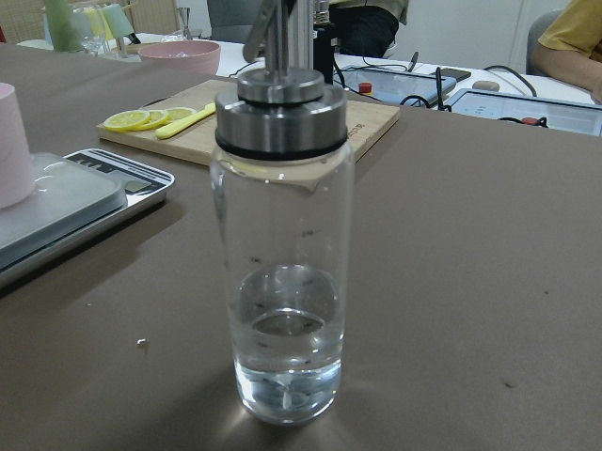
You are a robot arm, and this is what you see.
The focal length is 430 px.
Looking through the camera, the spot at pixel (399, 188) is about forty-four centimetres away.
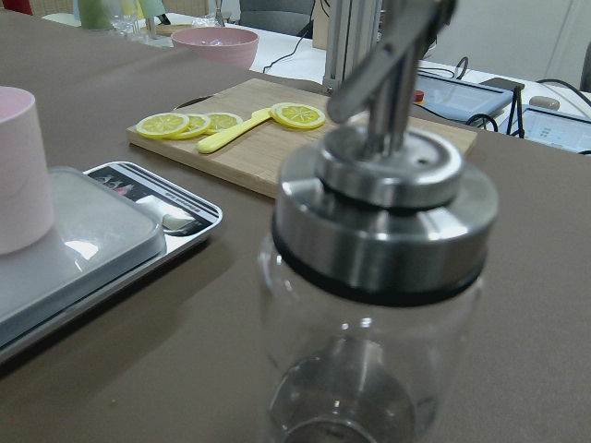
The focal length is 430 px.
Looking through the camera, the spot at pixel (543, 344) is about twenty-seven centimetres away.
